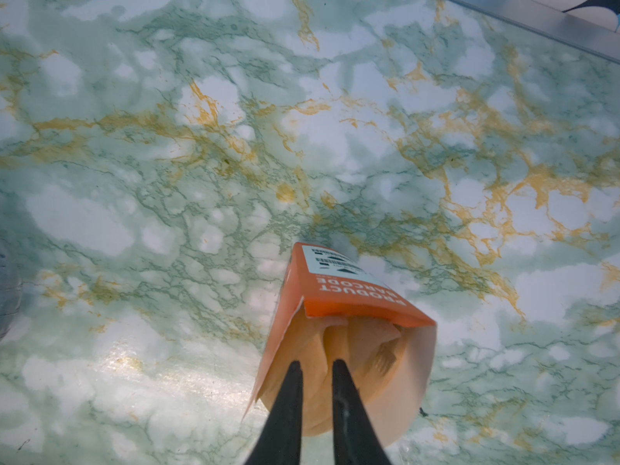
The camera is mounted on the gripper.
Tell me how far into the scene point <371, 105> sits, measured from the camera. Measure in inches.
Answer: 8.0in
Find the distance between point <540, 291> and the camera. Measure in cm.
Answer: 21.1cm
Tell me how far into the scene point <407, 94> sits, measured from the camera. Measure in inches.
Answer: 8.0in
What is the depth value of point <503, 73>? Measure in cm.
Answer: 20.2cm
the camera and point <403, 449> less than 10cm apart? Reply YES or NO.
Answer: NO
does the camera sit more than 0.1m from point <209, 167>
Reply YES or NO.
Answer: YES
